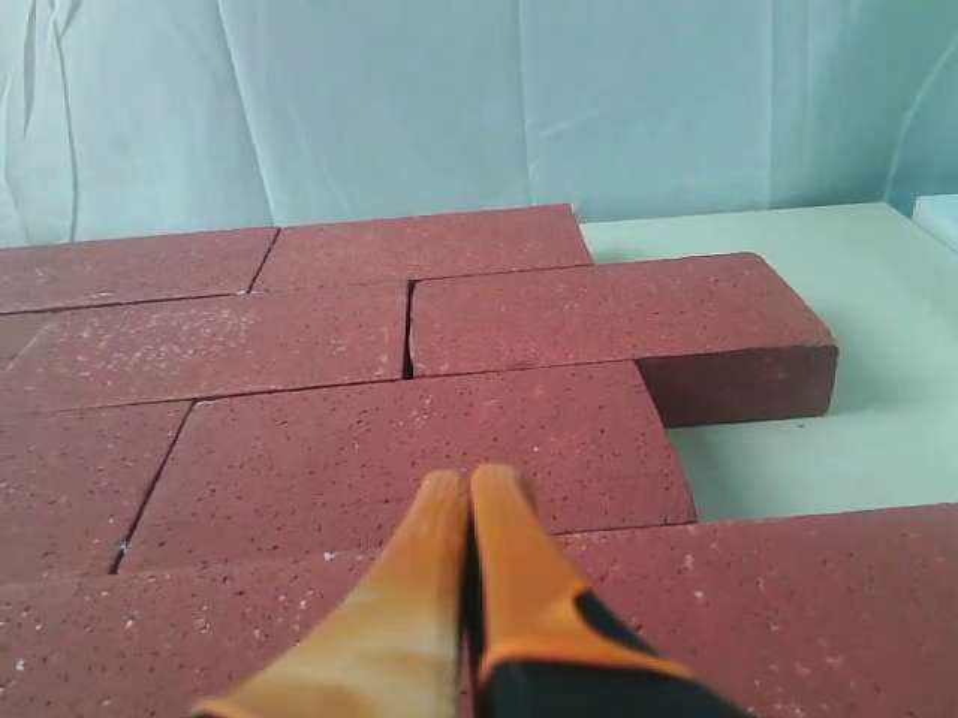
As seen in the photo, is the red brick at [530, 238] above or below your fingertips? above
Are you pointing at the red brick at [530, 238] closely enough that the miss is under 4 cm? no
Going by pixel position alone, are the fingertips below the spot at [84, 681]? no
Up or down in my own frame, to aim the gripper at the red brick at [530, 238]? down
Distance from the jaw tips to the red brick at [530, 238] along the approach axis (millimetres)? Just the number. 435
